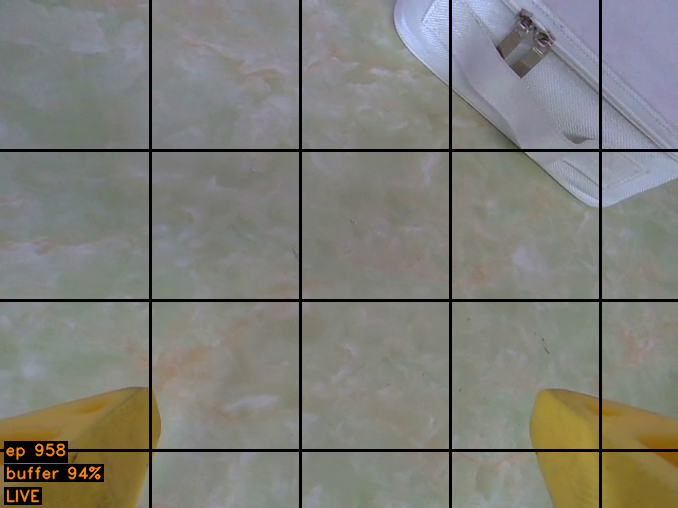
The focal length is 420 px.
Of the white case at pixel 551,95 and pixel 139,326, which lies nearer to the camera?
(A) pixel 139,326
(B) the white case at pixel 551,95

(A)

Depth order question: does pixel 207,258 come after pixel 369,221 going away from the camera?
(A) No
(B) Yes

(A)

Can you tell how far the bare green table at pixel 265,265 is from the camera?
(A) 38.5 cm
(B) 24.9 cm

(B)

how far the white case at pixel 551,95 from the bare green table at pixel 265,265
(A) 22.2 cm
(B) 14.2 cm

(A)

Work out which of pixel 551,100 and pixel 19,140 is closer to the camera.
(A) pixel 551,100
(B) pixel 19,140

(B)

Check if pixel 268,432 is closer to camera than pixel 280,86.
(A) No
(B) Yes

(B)

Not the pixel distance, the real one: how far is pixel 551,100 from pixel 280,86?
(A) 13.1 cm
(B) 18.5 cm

(B)

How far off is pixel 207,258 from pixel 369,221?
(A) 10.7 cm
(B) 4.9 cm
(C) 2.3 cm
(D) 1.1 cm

(A)

